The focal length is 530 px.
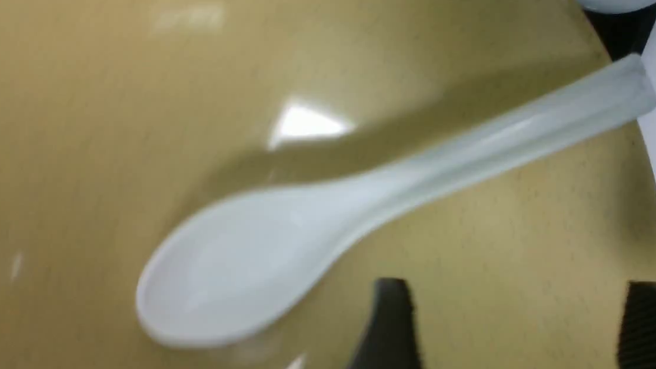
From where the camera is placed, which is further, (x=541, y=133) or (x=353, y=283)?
(x=353, y=283)

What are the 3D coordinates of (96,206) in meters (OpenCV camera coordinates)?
(-0.080, 0.008, 0.183)

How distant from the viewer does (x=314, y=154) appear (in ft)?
0.621

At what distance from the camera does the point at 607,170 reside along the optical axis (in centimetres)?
14.4

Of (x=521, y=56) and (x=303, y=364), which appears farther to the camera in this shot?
(x=303, y=364)

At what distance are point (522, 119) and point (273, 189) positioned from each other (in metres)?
0.086

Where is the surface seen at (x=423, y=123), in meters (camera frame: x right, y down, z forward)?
(0.030, -0.020, 0.170)

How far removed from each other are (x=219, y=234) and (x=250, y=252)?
0.042ft

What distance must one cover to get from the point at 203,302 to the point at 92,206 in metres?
0.050

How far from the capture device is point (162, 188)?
0.186m

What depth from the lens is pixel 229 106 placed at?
0.615 ft

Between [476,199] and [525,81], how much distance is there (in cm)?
4.0

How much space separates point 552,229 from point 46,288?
0.164 m

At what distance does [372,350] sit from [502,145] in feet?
0.275

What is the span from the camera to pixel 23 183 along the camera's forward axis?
0.584 feet

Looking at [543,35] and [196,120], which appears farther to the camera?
[196,120]

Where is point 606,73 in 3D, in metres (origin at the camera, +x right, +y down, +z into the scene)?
(0.069, -0.027, 0.133)

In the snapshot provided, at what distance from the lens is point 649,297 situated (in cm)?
11.1

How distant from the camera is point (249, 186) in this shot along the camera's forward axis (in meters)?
0.192

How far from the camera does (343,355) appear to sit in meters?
0.194

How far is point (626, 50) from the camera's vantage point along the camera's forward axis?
0.218 m
